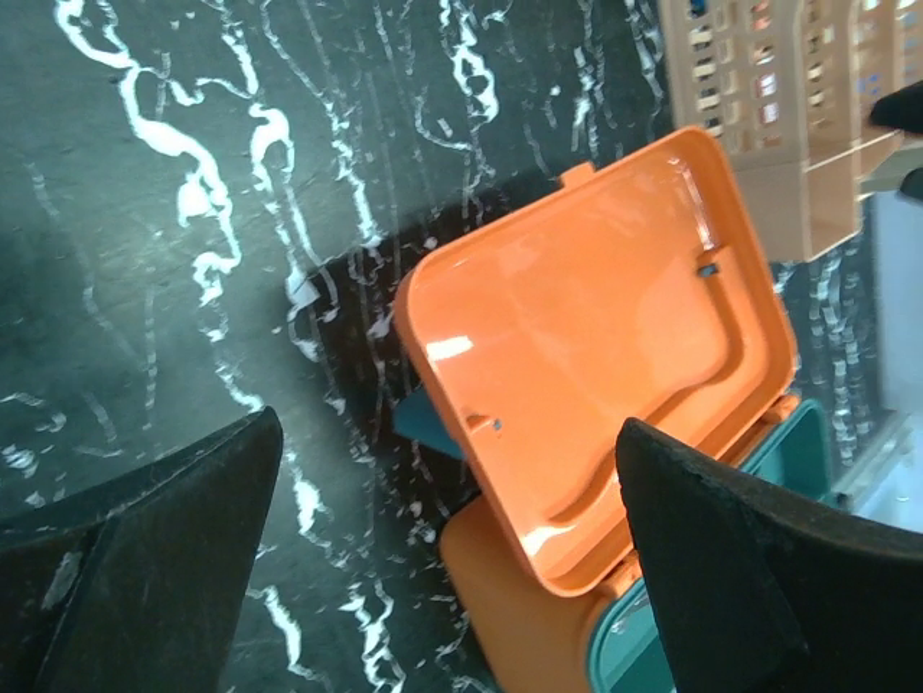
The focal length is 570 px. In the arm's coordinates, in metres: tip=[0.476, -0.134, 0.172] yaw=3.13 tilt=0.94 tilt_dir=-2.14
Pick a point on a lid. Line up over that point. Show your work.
Lid: pixel (613, 302)
Going straight down, the gripper lands at: (262, 358)
Offset right in the image ≈ 0.155 m
Offset up in the image ≈ 0.027 m
Image right, in the arm's axes = (cos(yaw), sin(yaw)) = (cos(3.13), sin(3.13)) = (-1.000, 0.012)
Image up, in the arm's axes = (-sin(yaw), cos(yaw)) = (-0.012, -1.000)
Move = offset right × image right + offset up × image up = 0.155 × (-1.000, 0.012) + 0.027 × (-0.012, -1.000) = (-0.155, -0.025) m
Target = tip + move = (0.476, -0.134) + (-0.155, -0.025) = (0.321, -0.159) m
Distance to move = √((-0.155)² + (-0.025)²) = 0.157 m
Lined up before moving (within 0.02 m)? 0.157 ≥ 0.02, so no
